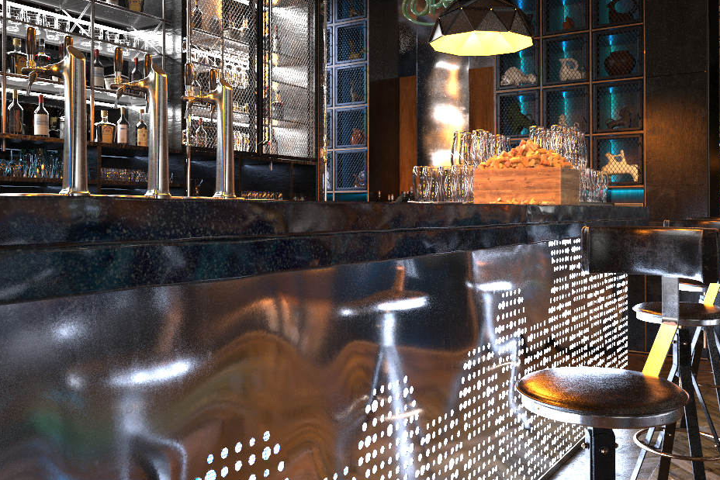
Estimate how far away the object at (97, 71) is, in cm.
464.7
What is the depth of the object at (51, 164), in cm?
423.0
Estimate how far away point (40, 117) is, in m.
4.270
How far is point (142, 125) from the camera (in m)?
4.900
